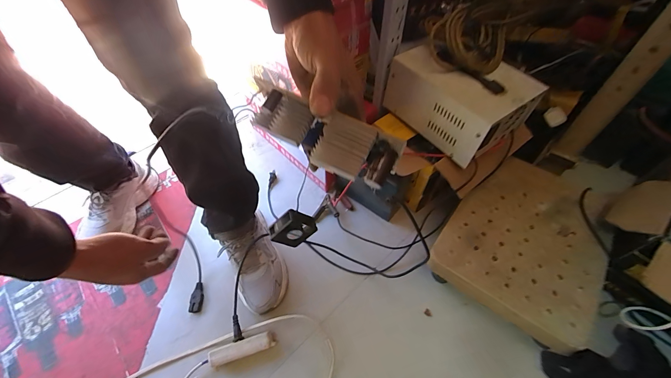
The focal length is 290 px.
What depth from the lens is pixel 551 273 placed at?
58.3 cm

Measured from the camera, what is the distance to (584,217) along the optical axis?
64.8cm

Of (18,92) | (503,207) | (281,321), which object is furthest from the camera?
(503,207)

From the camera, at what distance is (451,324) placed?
624 mm

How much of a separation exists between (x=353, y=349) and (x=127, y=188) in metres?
0.670

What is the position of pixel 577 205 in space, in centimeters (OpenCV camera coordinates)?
(55.7, 3.9, 67.0)

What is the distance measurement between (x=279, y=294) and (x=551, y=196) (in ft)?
2.226

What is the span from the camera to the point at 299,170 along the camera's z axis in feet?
2.949

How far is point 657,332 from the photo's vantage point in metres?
0.585

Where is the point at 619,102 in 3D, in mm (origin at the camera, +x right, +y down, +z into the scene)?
(579, -176, 594)

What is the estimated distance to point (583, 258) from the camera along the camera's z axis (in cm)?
60.0

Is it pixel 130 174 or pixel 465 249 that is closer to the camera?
pixel 465 249

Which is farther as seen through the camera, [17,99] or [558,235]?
[558,235]

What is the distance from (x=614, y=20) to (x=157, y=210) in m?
1.408

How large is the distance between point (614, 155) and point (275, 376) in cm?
105.6

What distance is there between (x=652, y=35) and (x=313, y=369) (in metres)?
0.880

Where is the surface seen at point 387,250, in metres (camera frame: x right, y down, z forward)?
(0.125, 0.146, 0.693)

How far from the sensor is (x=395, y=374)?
1.953ft

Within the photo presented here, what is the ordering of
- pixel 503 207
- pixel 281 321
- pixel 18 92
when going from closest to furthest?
1. pixel 18 92
2. pixel 281 321
3. pixel 503 207

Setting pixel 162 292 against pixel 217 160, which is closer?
pixel 217 160

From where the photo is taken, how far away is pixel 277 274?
2.115 feet

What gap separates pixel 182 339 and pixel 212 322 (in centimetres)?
6.2

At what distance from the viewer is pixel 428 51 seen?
2.051 feet
